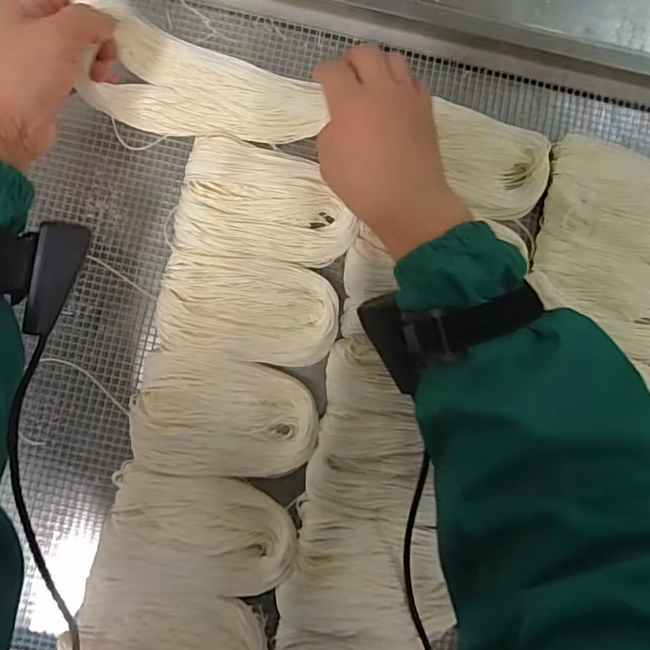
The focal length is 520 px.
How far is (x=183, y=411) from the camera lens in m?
0.41

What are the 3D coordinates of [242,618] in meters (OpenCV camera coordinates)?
(-0.064, 0.215, 0.417)

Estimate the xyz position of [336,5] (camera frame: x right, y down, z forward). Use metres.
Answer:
(0.010, -0.275, 0.420)

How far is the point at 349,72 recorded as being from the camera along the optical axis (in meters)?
0.35

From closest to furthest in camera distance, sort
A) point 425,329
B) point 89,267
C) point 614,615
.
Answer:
point 614,615 < point 425,329 < point 89,267

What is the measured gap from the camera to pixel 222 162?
395 millimetres

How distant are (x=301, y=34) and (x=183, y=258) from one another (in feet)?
0.71

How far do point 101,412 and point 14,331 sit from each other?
0.451 feet

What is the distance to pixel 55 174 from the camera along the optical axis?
1.282ft

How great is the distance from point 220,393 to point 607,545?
259 mm

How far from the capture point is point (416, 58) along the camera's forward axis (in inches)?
16.74

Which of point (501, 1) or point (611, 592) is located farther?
point (501, 1)

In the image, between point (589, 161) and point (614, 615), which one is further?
point (589, 161)

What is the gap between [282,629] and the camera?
1.420 feet

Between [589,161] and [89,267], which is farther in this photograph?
[589,161]

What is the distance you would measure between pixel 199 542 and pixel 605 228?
409 millimetres

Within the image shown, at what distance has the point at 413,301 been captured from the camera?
339 mm

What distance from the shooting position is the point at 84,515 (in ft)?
1.37

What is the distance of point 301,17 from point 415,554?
445mm

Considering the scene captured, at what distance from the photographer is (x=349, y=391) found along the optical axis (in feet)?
1.41

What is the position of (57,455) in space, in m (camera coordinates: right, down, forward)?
(-0.214, 0.103, 0.411)

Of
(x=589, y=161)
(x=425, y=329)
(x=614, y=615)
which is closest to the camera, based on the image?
(x=614, y=615)

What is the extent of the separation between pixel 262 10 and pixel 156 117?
0.13 meters
